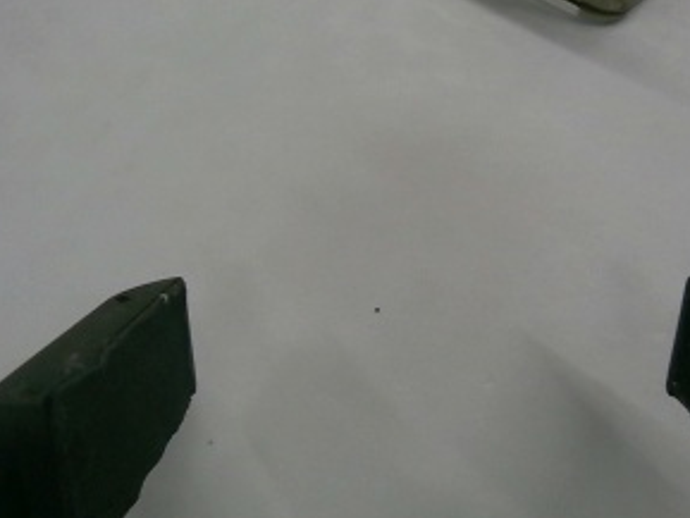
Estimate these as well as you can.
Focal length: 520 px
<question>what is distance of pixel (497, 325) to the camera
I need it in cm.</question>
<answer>12.1 cm</answer>
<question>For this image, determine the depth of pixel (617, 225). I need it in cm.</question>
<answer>13.5 cm</answer>
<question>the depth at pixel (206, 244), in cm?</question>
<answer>13.6 cm</answer>
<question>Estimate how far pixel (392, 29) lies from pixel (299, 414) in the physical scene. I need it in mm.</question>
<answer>133 mm</answer>
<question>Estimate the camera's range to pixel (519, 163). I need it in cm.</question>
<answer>14.7 cm</answer>
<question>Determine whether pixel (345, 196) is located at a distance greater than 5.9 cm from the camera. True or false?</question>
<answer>True</answer>
